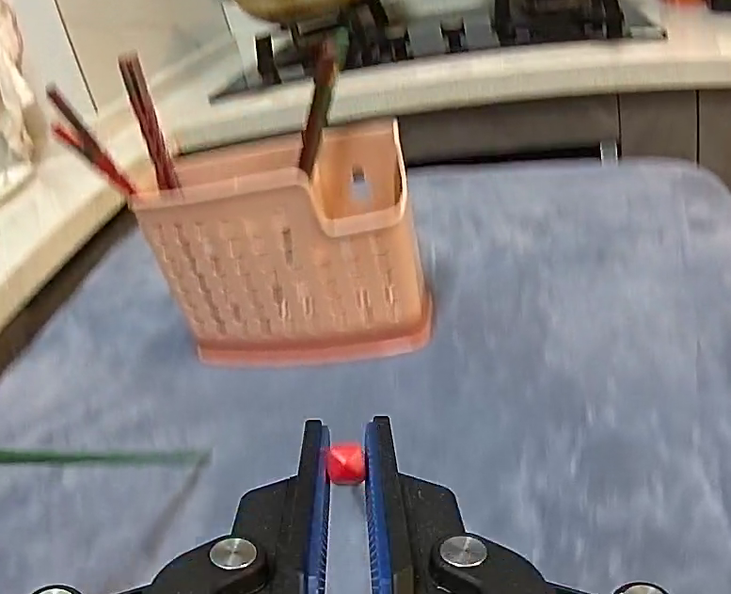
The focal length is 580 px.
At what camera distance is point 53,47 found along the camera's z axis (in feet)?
2.73

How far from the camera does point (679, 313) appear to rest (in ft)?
1.23

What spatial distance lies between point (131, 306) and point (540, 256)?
1.283ft

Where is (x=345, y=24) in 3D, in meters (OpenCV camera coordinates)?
(-0.035, -0.519, 1.032)

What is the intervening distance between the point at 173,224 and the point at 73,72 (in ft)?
2.25

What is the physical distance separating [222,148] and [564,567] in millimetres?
804

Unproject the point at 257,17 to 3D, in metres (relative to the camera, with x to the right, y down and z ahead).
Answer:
(-0.198, -0.519, 0.984)

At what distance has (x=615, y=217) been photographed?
49.4cm

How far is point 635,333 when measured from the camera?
0.37 m

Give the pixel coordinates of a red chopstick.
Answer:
(344, 462)

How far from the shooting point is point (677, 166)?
0.55 meters

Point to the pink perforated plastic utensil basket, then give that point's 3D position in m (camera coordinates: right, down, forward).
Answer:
[292, 267], at (-0.048, -0.019, 0.384)

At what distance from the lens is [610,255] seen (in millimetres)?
450

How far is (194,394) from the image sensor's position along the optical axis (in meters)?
0.42

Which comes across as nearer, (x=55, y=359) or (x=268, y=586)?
(x=268, y=586)

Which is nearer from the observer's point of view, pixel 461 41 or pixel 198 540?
pixel 198 540

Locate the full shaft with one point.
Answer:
(64, 458)

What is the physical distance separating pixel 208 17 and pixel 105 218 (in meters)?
0.77

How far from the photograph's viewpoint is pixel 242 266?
0.39 m

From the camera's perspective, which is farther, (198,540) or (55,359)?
(55,359)
